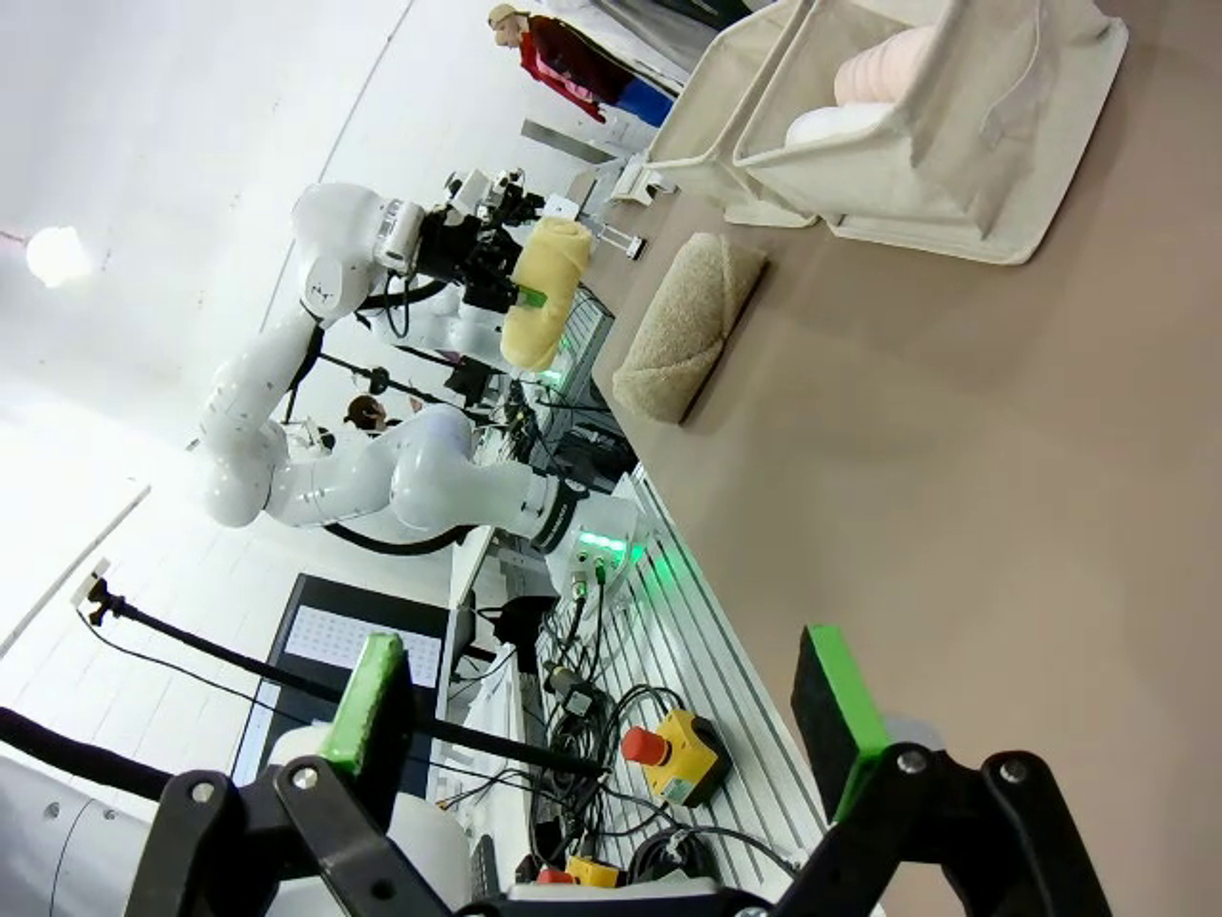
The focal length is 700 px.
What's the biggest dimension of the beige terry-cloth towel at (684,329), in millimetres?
204 millimetres
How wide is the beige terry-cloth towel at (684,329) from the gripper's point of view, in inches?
3.4 inches
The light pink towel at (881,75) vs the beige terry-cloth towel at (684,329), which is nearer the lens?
the light pink towel
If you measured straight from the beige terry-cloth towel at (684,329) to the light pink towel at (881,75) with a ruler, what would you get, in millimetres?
328 millimetres
